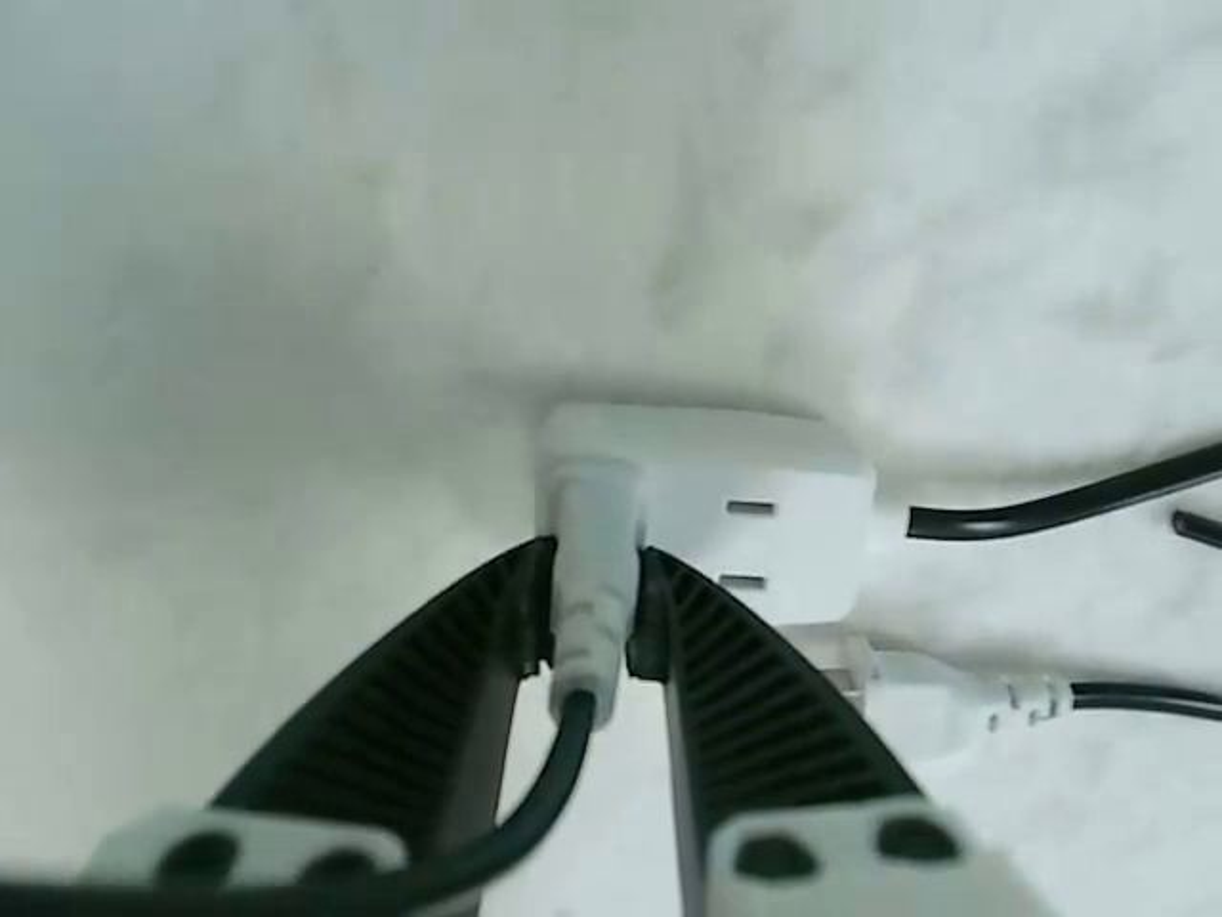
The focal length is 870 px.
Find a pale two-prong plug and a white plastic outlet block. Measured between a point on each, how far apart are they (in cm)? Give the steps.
Pale two-prong plug: pixel (590, 574), depth ≈ 12.3 cm
White plastic outlet block: pixel (766, 501), depth ≈ 14.3 cm
Gap across the image ≈ 3.0 cm
Depth gap = 14.3 - 12.3 = 2.0 cm
Total distance = sqrt(gap across the image^2 + depth gap^2) = sqrt(3.0^2 + 2.0^2) = 3.6 cm
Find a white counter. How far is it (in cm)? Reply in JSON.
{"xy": [287, 230], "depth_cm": 13.4}
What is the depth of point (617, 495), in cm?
13.2
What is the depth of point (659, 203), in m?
0.133
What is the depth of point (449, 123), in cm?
12.7
